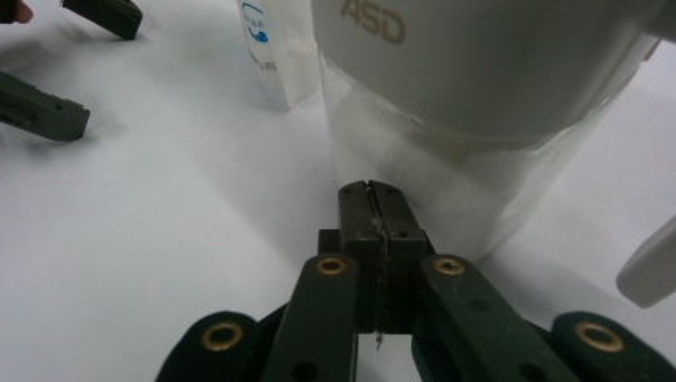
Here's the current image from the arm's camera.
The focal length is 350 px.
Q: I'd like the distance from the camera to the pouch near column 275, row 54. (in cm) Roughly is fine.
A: Roughly 16 centimetres
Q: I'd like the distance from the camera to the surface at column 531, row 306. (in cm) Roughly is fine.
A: Roughly 12 centimetres
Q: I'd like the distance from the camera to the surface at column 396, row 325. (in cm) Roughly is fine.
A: Roughly 8 centimetres
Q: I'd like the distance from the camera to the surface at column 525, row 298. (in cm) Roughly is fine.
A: Roughly 12 centimetres
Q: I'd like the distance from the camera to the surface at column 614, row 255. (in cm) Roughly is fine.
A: Roughly 12 centimetres
